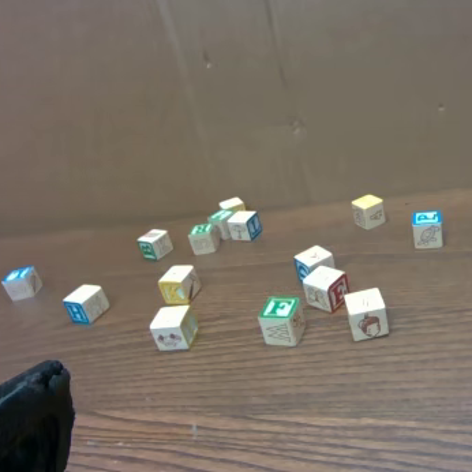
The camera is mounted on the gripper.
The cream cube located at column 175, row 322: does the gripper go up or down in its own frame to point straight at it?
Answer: Move the gripper down.
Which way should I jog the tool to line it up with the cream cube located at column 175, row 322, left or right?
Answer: Left, that's it.
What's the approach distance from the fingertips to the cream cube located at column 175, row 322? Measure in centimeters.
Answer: It's 25.7 centimeters.
